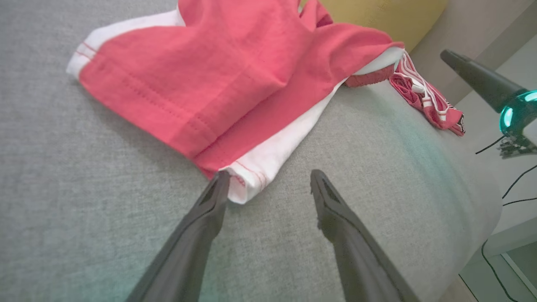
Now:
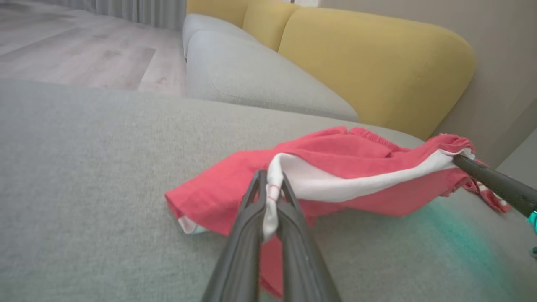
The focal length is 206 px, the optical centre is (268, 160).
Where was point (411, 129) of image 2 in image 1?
hidden
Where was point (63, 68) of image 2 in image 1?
out of view
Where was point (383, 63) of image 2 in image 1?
out of view
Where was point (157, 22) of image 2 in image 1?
out of view
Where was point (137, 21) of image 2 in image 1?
out of view
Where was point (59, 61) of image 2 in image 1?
out of view
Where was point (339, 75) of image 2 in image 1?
out of view
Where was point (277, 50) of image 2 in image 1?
out of view
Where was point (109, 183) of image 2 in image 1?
out of view
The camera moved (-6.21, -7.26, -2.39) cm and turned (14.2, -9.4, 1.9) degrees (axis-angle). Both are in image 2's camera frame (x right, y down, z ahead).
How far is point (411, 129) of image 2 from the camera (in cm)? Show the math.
Same point in image 1: hidden, so can't triangulate
Estimated depth: about 74.8 cm
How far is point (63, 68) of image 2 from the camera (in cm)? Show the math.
Same point in image 1: out of view, so can't triangulate
Estimated depth: about 108.5 cm
